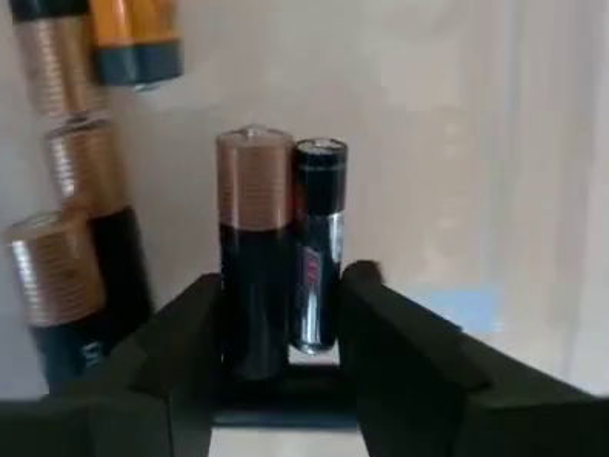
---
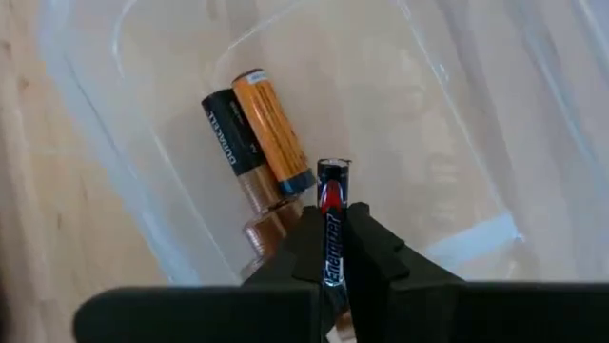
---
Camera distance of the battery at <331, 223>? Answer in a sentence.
The camera is 98 mm from the battery at <331, 223>.

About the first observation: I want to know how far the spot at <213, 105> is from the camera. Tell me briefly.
Close to 112 mm.

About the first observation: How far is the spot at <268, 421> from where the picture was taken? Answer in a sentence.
Its depth is about 95 mm.

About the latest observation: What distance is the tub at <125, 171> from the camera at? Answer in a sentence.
I'd estimate 136 mm.

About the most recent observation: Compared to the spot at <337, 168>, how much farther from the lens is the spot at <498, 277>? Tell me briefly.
Close to 63 mm.

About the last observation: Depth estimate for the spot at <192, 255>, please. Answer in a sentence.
It's about 138 mm away.

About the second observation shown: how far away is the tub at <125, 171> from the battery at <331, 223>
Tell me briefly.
Around 98 mm, point to point.

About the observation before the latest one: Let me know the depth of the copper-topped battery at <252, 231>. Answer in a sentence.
That's 87 mm.

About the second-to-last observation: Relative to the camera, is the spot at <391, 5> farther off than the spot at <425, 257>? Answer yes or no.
no

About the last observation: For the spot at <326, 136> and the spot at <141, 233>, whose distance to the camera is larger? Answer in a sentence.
It would be the spot at <326, 136>.

